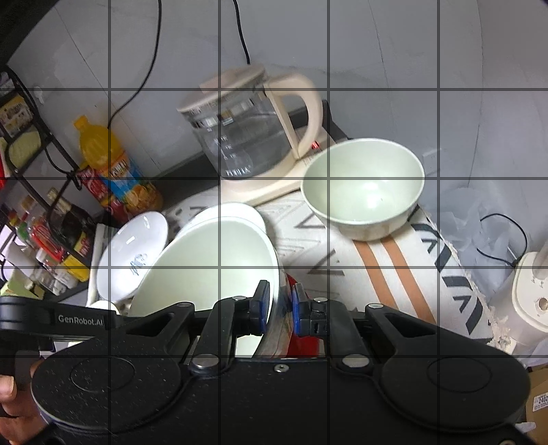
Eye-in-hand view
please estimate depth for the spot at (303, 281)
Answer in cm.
30
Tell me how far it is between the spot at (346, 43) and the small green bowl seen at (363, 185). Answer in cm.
33
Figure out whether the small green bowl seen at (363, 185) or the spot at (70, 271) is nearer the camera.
small green bowl seen at (363, 185)
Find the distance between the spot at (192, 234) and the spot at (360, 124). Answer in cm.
52
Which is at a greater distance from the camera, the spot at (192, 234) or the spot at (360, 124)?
spot at (360, 124)
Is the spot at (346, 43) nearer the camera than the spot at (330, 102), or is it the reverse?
spot at (346, 43)
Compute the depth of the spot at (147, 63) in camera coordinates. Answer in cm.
37
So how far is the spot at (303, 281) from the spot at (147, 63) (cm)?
48
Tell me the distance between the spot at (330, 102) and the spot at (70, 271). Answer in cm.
69
